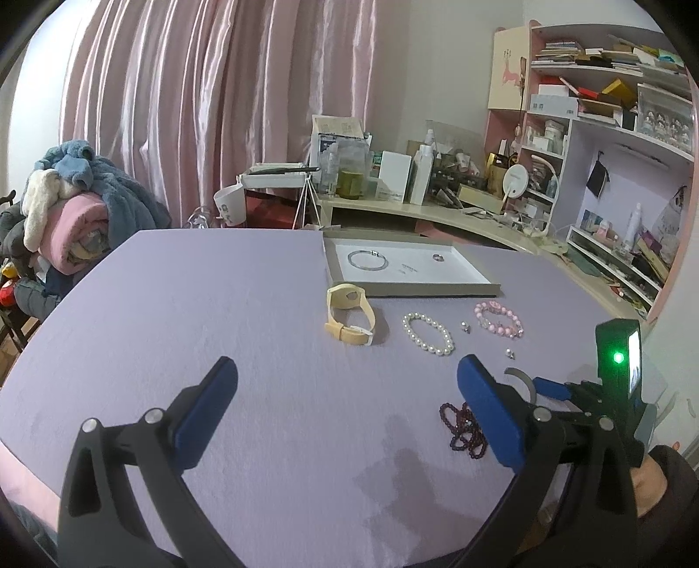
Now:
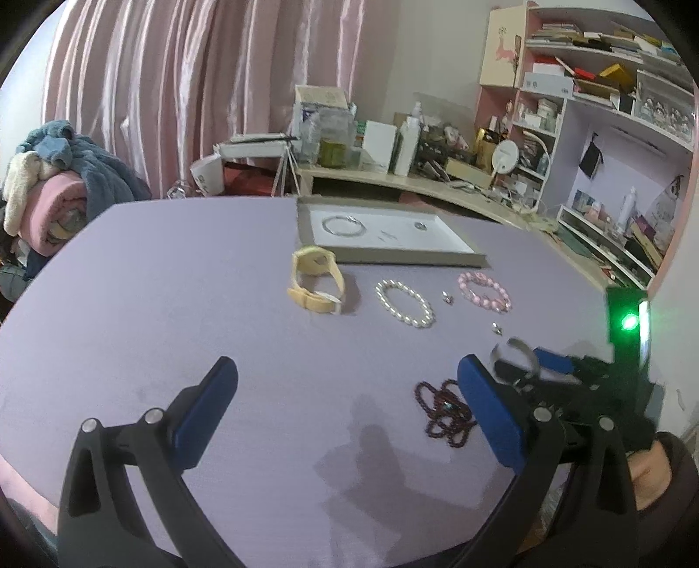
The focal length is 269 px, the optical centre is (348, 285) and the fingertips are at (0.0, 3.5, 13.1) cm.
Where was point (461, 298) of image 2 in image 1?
[478, 327]
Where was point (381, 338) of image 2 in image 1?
[408, 366]
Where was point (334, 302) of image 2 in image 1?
[367, 335]
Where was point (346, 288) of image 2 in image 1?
[376, 321]
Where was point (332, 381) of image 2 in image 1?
[367, 405]
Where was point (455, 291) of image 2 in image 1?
[472, 320]
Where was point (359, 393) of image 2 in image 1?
[391, 414]
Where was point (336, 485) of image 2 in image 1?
[373, 494]
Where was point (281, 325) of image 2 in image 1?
[319, 356]
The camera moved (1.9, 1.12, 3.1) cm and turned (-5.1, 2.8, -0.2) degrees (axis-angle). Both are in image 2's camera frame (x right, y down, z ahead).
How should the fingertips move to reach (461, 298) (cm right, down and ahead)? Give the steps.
Match in image 1: (478, 327)
Lens distortion: small
Corrected for the turn = (478, 327) rotated by (5.1, -2.8, 0.2) degrees = (461, 303)
Parallax in y = 303 - 298 = 5 px, too small to triangulate
Depth by eye ≈ 33.2 cm
Right of the camera ≈ 14.9 cm
Down from the camera ≈ 1.7 cm
Offset = (right, down, depth) - fingertips = (14.9, 1.7, 33.2) - (0.0, 3.5, 13.1) = (14.9, -1.8, 20.1) cm
If I closed now, would that point be between the fingertips? no
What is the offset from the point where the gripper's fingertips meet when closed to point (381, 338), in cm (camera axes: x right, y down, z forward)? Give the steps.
Match in image 1: (408, 366)
Lens distortion: too large to triangulate
Depth by eye ≈ 25.8 cm
Right of the camera = (x - centre x) * depth / focal length = (381 - 348) * 25.8 / 269 = 3.2 cm
Down from the camera = (y - centre y) * depth / focal length = (338 - 285) * 25.8 / 269 = 5.1 cm
Offset = (right, down, depth) - fingertips = (3.2, 5.1, 25.8) - (0.0, 3.5, 13.1) = (3.2, 1.6, 12.7) cm
If I closed now, would that point be between the fingertips? no
